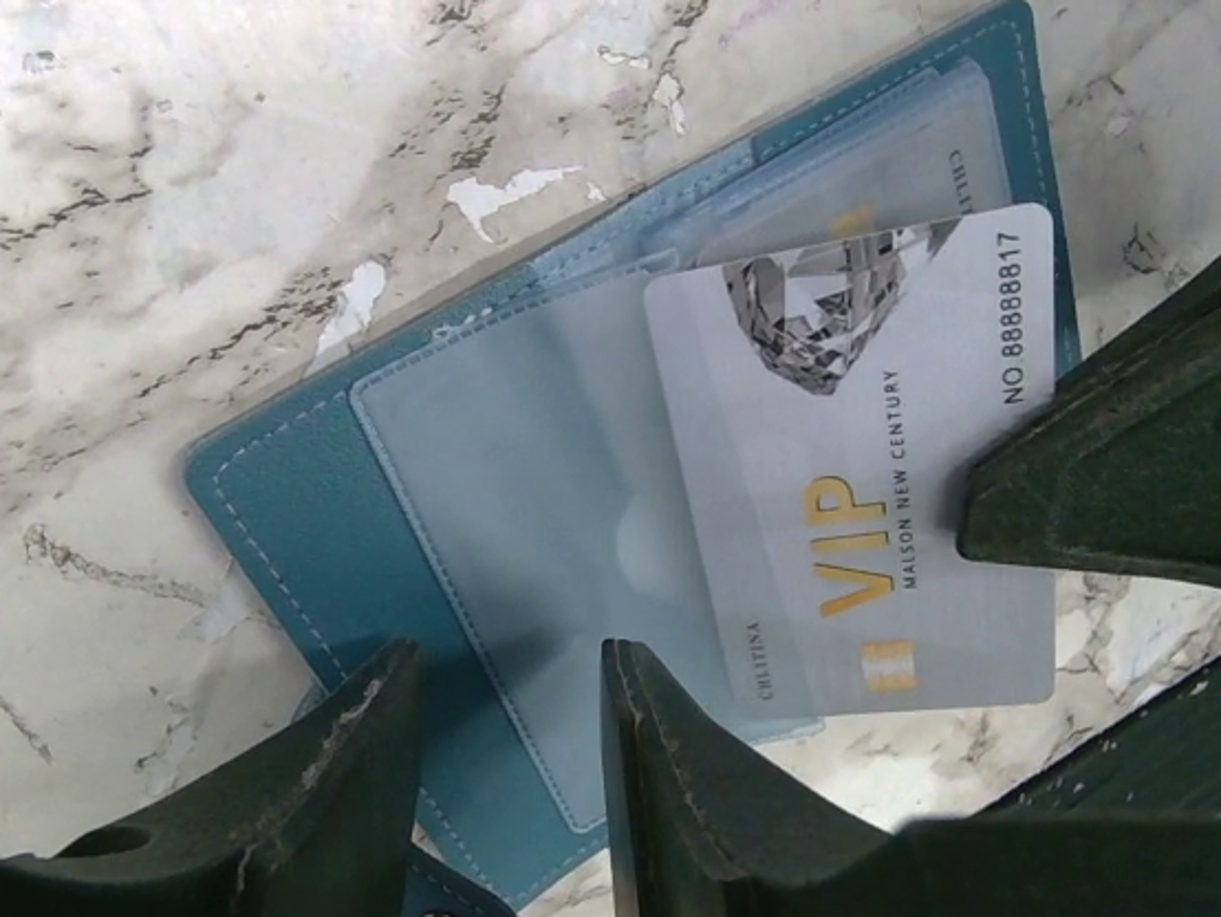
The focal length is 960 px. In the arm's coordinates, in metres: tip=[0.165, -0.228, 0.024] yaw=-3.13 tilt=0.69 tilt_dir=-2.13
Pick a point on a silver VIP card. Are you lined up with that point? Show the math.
Silver VIP card: at (854, 353)
Spot straight below the gripper: (494, 638)
Error right in the picture ≈ 0.047 m
Error up in the picture ≈ 0.047 m
Picture right, in the arm's axes = (cos(yaw), sin(yaw)) = (cos(-3.13), sin(-3.13)) = (-1.000, -0.012)
Picture up, in the arm's axes = (-sin(yaw), cos(yaw)) = (0.012, -1.000)
Move = error right × picture right + error up × picture up = 0.047 × (-1.000, -0.012) + 0.047 × (0.012, -1.000) = (-0.046, -0.048) m
New position = tip + move = (0.165, -0.228) + (-0.046, -0.048) = (0.119, -0.276) m
Distance to move = √((-0.046)² + (-0.048)²) = 0.066 m
Lined up (within 0.02 m)? 0.066 ≥ 0.02, so no
